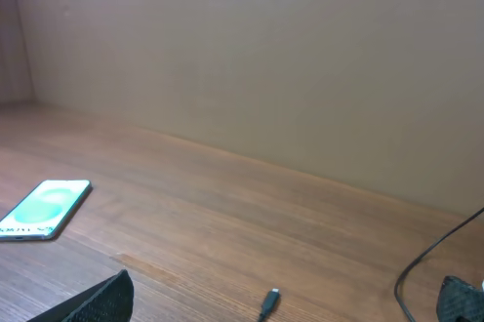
- Find the left/right offset of the phone at (x=36, y=221) relative to the tips of the gripper.
(A) 31.4 centimeters right
(B) 31.4 centimeters left
- (B)
- From the fingertips, how far forward (along the gripper axis) is the phone at (x=36, y=221)?
(A) 25.9 centimeters
(B) 14.0 centimeters
(C) 88.9 centimeters
(D) 47.9 centimeters
- (A)
